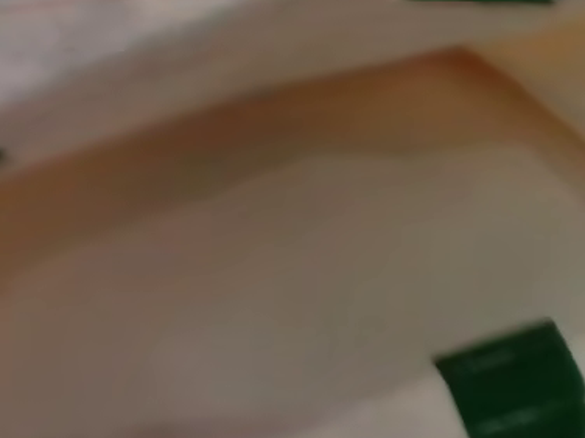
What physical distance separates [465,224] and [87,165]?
12.9 cm

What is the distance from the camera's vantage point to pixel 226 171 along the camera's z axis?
1.074ft

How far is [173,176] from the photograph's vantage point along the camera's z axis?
1.069ft

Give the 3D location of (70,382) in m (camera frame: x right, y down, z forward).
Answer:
(-0.061, 0.046, 0.269)

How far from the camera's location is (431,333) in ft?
0.890

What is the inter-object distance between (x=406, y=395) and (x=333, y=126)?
120 mm

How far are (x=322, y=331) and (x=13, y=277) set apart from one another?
0.096m

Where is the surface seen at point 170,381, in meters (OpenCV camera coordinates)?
(-0.034, 0.046, 0.267)

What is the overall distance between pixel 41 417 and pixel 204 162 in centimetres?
10.8

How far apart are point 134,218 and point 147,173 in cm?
2.1

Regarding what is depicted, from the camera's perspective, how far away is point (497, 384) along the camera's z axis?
0.243m

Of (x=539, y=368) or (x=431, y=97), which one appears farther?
(x=431, y=97)

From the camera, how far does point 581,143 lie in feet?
1.008

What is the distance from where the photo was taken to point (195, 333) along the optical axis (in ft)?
0.914

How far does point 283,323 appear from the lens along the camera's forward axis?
27.9 cm

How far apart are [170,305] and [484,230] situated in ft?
0.332

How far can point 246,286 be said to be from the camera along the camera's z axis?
0.291m

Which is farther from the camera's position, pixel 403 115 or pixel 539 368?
pixel 403 115

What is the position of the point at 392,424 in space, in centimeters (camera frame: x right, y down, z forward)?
(2.7, 5.6, 25.0)

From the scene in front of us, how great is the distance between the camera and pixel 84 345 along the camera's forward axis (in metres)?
0.277
